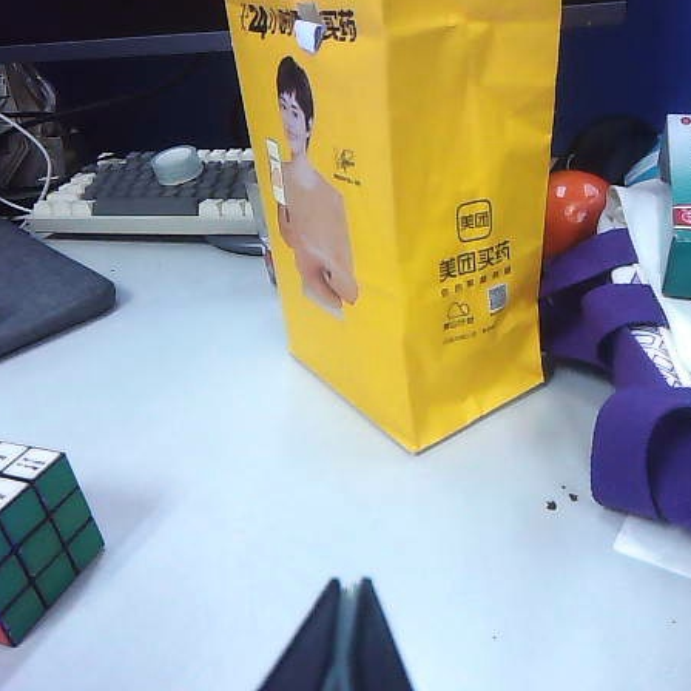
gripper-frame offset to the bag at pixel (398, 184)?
0.1 inches left, 1.1 inches down, 9.0 inches forward.
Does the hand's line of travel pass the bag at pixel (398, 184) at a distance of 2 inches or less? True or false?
True.
